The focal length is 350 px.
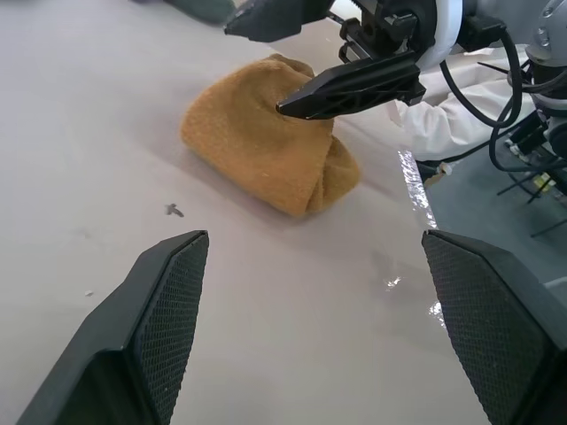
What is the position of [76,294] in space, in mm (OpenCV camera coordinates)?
(-71, 27, 118)

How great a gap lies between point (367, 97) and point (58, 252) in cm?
15.5

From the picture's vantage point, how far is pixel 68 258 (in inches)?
4.95

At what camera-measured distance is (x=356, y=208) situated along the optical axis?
0.232 metres

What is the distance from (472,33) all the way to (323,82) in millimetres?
99

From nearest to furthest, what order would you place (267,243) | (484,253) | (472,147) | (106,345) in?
1. (106,345)
2. (484,253)
3. (267,243)
4. (472,147)

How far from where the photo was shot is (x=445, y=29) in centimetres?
18.4

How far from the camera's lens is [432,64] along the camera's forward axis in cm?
20.0

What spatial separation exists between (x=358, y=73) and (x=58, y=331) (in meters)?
0.163

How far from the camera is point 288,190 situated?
18.6 centimetres

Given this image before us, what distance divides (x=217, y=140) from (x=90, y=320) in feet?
0.452

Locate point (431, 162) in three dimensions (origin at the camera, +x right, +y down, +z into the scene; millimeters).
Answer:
(351, -127, 828)

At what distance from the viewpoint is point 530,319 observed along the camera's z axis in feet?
0.200

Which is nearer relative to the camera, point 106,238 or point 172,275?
point 172,275

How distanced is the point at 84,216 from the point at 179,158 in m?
0.064

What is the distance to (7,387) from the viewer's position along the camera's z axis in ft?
0.305

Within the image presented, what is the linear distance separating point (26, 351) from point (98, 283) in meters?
0.029

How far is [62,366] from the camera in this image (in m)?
0.055

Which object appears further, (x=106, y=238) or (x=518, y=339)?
(x=106, y=238)

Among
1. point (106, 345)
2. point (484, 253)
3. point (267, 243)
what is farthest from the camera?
point (267, 243)

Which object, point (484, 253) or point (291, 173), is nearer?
point (484, 253)

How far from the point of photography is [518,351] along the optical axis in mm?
63

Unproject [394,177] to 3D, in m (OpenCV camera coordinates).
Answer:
(0.093, -0.032, 0.293)
